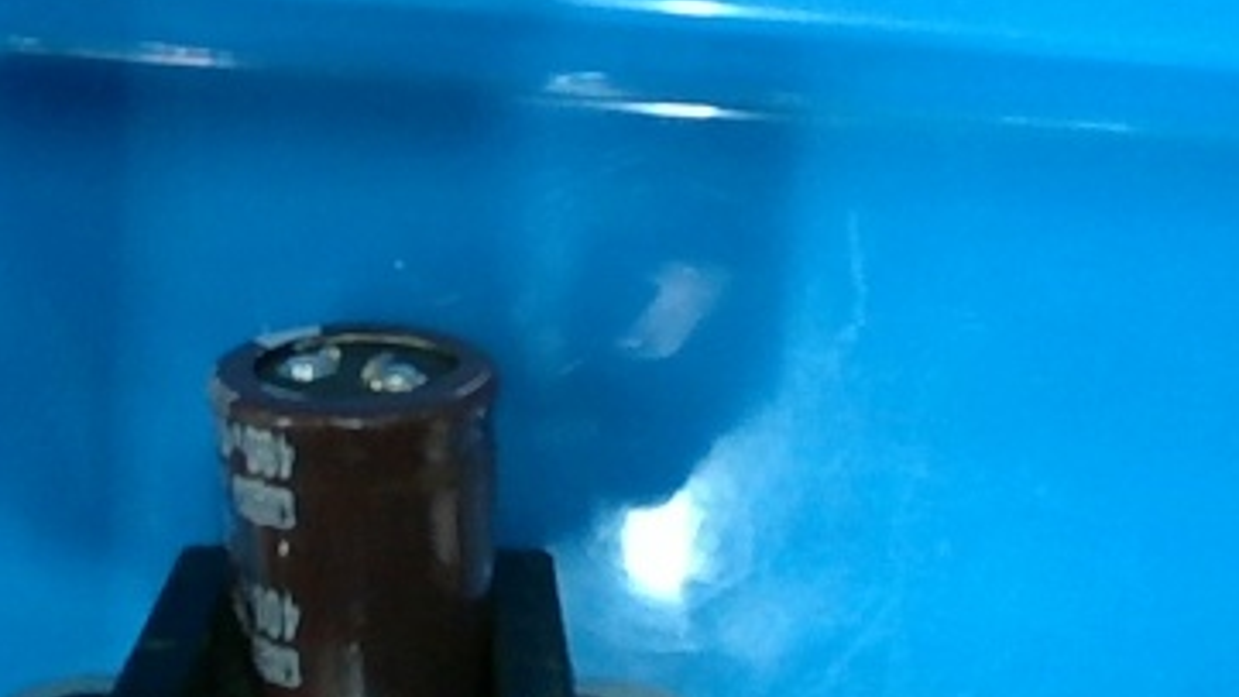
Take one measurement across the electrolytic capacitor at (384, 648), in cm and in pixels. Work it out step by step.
Real size ≈ 2.4 cm
Edge pixels: (248, 648), (489, 648)
Apparent size = 489 - 248 = 241 px
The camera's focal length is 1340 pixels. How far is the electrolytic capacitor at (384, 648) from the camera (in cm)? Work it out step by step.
Distance from the camera = focal length * real size / apparent size = 1340 * 2.4 / 241 = 13.3 cm
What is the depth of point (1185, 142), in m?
0.149
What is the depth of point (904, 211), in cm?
15.0
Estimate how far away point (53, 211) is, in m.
0.149
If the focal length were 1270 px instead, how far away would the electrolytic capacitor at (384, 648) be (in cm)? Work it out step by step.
Distance from the camera = focal length * real size / apparent size = 1270 * 2.4 / 241 = 12.6 cm
